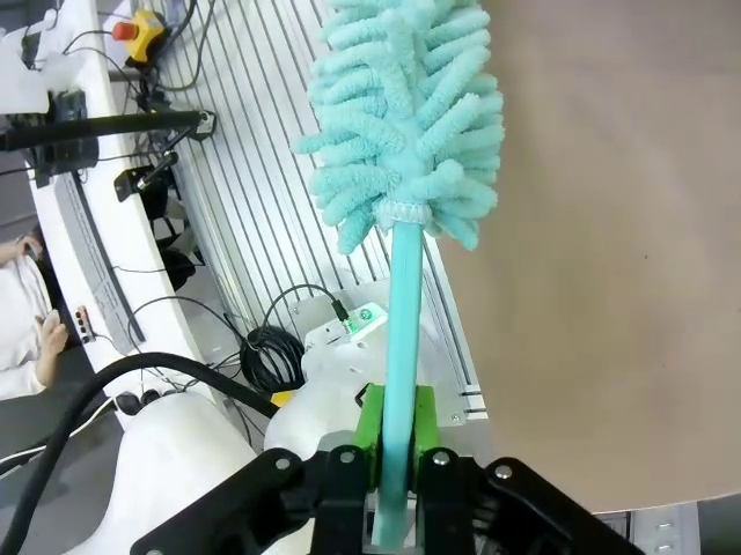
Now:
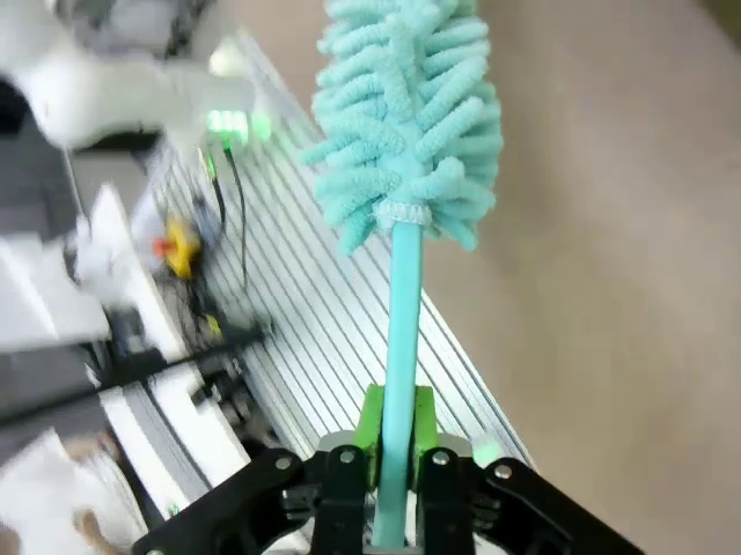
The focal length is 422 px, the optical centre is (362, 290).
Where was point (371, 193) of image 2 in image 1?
moved
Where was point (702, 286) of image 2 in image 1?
[661, 145]
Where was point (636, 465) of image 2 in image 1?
[544, 331]
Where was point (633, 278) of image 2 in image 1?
[583, 111]
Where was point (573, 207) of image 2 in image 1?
[530, 20]
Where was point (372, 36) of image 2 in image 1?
moved
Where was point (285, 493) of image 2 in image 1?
on the gripper
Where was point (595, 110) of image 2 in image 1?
out of view
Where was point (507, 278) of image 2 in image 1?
hidden
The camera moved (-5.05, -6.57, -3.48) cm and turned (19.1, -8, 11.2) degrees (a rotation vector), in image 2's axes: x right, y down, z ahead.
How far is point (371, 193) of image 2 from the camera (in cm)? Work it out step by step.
Match in image 1: it moved, so can't triangulate
Depth by eye ≈ 12.4 cm
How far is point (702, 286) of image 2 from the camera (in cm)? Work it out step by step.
Match in image 1: (661, 145)
Lens distortion: too large to triangulate
Depth by eye ≈ 27.5 cm
